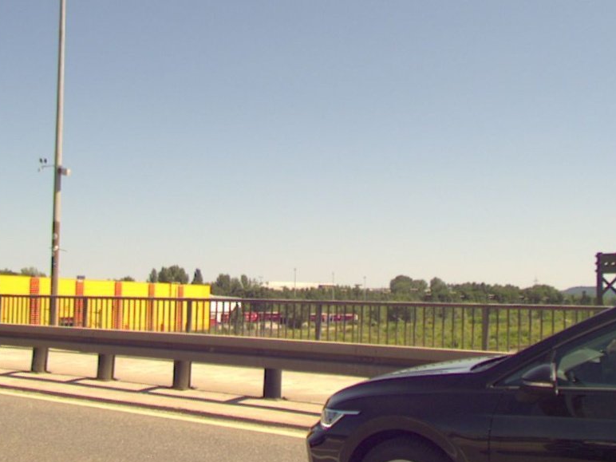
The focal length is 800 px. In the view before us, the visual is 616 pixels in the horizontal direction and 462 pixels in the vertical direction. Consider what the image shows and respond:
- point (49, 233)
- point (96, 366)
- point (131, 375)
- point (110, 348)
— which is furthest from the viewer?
point (49, 233)

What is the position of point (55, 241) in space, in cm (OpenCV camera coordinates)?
(-491, 18, 1511)

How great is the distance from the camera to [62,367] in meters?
11.7

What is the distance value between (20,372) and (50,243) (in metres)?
4.38

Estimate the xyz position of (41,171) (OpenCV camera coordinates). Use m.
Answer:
(-5.27, -1.15, 15.31)

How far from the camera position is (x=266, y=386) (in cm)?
969

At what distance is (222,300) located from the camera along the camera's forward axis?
12.3m

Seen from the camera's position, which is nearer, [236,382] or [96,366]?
[236,382]

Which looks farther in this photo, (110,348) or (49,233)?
(49,233)

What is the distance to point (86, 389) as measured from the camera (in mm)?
9426

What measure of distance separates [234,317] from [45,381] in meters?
3.09

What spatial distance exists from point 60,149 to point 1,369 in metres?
5.22

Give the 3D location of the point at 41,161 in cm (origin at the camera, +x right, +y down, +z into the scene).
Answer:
(-528, -134, 1534)

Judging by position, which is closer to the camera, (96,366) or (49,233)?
(96,366)

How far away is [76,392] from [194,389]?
1428mm

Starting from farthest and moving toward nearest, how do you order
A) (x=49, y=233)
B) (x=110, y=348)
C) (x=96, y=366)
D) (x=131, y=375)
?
1. (x=49, y=233)
2. (x=96, y=366)
3. (x=131, y=375)
4. (x=110, y=348)

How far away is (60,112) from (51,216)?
6.56ft

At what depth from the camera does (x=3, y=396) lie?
936 centimetres

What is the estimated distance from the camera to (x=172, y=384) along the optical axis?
972cm

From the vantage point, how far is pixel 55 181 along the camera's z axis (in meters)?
15.1

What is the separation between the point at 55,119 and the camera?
50.0ft

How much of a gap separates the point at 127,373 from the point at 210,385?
1895 mm

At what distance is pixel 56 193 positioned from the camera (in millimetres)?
15133
